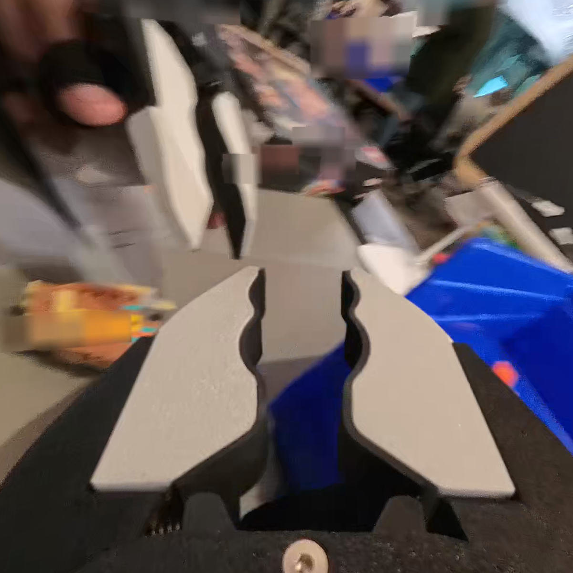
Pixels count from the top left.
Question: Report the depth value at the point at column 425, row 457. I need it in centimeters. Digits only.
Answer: 6.6

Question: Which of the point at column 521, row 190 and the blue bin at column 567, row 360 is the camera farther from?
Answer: point at column 521, row 190

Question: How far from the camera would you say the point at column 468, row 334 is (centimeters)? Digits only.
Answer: 29.1

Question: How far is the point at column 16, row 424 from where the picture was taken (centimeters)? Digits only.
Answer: 18.2

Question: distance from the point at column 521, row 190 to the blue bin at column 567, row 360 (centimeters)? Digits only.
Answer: 24.4

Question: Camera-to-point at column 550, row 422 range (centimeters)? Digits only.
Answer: 34.6

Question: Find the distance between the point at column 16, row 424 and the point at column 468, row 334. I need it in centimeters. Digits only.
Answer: 28.9

